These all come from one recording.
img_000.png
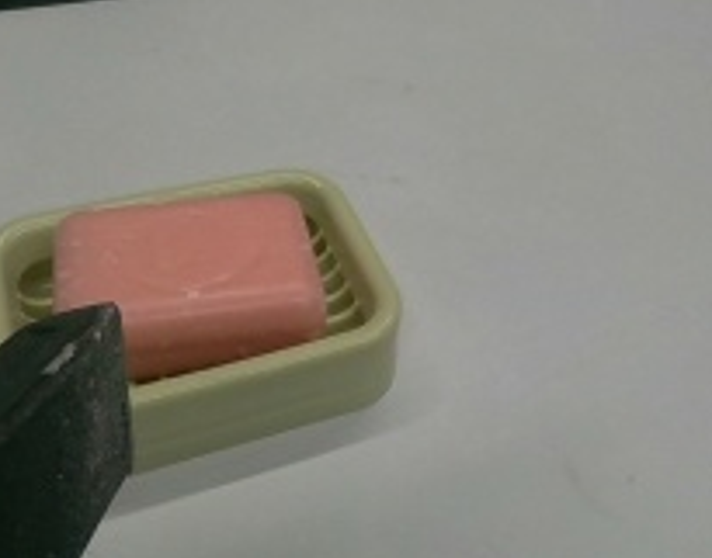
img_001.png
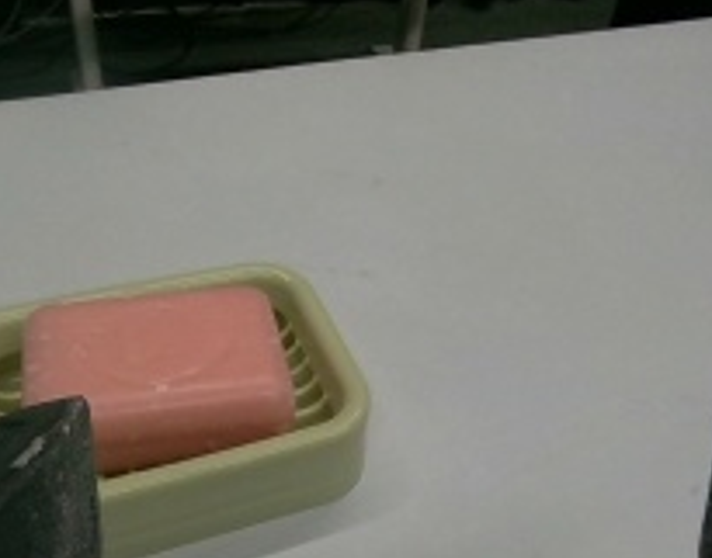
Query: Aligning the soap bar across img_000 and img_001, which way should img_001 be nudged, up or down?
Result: up
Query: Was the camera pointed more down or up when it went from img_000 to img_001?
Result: up
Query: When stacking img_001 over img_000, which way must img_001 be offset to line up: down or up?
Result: up
